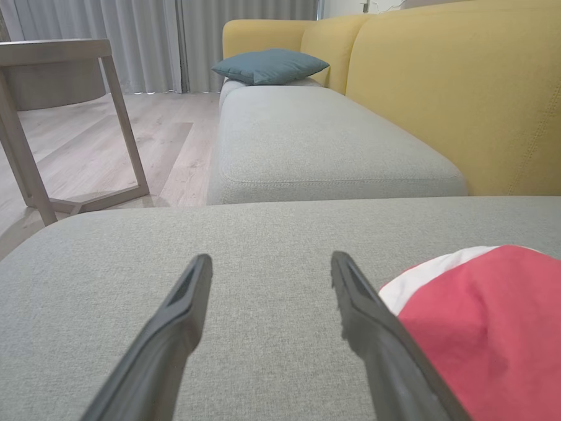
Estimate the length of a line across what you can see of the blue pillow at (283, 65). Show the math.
Physical span ≈ 65.4 cm
Endpoints: (212, 69), (328, 64)
Apparent span = √((328 - 212)² + (69 - 64)²) = 116 px
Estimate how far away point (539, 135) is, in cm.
55.2
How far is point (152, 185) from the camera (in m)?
1.360
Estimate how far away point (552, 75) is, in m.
0.511
